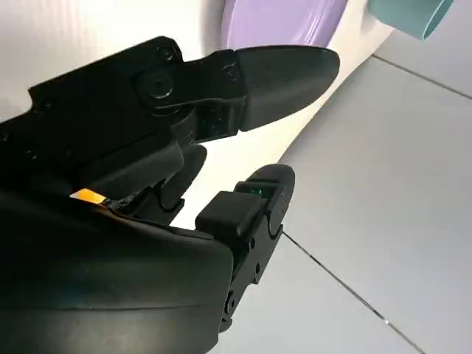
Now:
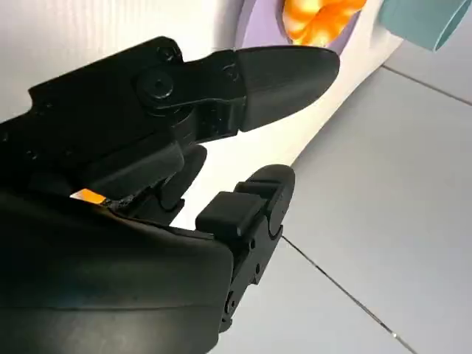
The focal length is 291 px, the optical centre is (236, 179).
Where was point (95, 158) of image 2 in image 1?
on the gripper
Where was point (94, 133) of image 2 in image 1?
on the gripper
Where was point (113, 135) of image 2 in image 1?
on the gripper
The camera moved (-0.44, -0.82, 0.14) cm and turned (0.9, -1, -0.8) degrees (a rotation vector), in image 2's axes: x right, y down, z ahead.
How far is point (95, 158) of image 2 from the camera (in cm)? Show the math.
Match in image 1: it moves with the camera, so can't triangulate
Depth ≈ 6.1 cm
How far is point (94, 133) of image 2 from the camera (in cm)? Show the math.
Match in image 1: it moves with the camera, so can't triangulate
Depth ≈ 6.2 cm
